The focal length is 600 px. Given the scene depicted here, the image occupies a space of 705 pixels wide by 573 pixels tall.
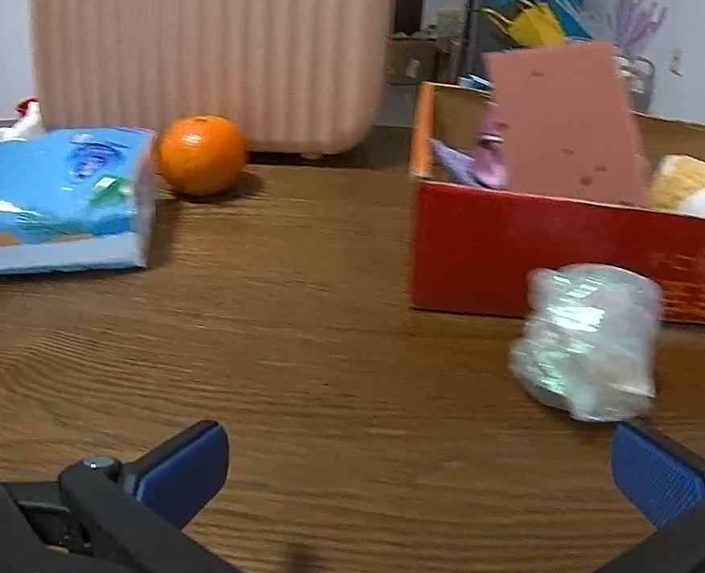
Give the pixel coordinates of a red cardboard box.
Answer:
(586, 253)

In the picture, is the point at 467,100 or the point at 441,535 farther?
the point at 467,100

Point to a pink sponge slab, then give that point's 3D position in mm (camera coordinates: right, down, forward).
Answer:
(566, 125), at (106, -81, 283)

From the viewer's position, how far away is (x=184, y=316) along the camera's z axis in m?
0.30

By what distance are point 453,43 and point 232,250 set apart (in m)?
4.10

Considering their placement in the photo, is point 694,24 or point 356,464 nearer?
point 356,464

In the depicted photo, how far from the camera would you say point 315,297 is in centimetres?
31.8

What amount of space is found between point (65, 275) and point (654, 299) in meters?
0.31

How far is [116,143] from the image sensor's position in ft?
1.13

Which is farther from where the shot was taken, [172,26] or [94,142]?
[172,26]

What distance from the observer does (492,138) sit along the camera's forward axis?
0.33 m

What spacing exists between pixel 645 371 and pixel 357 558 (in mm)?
133

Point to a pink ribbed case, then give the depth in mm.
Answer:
(212, 6), 415 mm

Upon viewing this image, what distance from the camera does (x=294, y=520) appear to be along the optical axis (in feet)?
0.65

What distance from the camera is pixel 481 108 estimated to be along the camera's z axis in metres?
0.47

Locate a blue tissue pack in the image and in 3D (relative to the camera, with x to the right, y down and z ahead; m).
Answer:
[41,202], at (-0.175, -0.046, 0.302)

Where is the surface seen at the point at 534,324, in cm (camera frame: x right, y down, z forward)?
(7.5, 1.6, 23.9)

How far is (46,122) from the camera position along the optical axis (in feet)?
1.53

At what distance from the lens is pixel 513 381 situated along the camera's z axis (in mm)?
263

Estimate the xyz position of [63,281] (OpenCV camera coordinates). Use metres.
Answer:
(-0.169, -0.003, 0.322)

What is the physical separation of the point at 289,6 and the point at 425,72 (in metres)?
3.88
